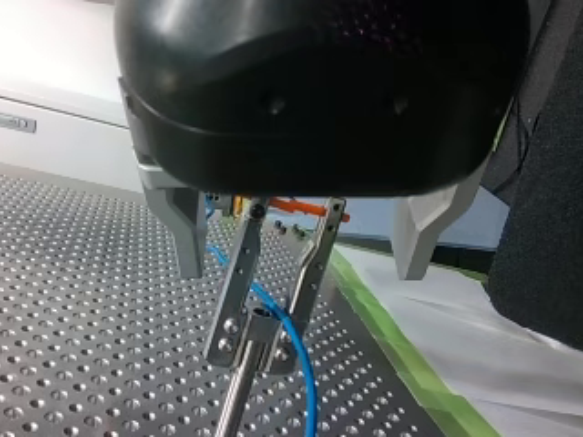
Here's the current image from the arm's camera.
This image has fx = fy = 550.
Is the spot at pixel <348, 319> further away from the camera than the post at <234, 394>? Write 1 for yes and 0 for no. 1
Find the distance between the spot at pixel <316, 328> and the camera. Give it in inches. About 19.6 inches.
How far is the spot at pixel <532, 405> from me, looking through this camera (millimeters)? About 480 millimeters from the camera.
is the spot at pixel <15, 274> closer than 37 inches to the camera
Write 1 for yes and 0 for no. 1
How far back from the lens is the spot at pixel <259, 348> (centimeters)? It's about 18.2 centimeters away.
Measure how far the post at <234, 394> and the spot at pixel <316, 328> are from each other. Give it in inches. Close to 12.5 inches.
